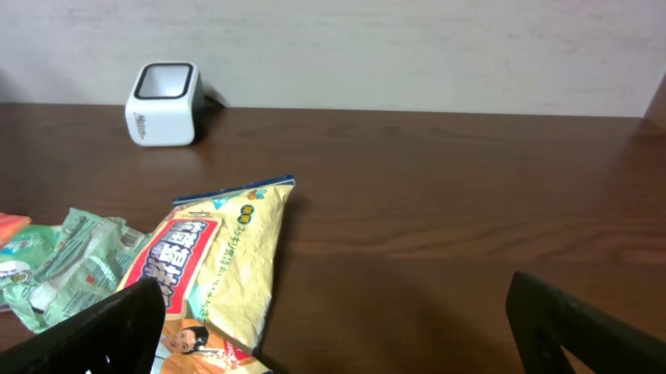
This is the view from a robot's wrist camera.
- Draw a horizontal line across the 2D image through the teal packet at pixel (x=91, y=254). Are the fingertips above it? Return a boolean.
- False.
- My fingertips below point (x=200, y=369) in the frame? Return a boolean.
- False.
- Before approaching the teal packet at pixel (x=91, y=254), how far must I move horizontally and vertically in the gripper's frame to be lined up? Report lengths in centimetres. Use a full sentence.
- The in-plane displacement from the gripper axis to the teal packet at pixel (x=91, y=254) amounts to 18.5 cm left and 8.4 cm down.
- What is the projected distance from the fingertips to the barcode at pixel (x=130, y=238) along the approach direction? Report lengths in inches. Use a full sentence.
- The axial distance from the jaws to the barcode at pixel (x=130, y=238) is 6.9 in.
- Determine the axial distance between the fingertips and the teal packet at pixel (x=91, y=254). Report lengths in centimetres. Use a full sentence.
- Projected onto the approach axis, the distance from the fingertips to the teal packet at pixel (x=91, y=254) comes to 13.9 cm.
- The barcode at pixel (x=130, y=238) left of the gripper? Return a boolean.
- true
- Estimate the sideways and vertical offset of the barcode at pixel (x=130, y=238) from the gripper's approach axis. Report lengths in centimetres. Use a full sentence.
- To line the gripper up with the barcode at pixel (x=130, y=238) in its own frame, it should move 17.5 cm left and 9.3 cm down.
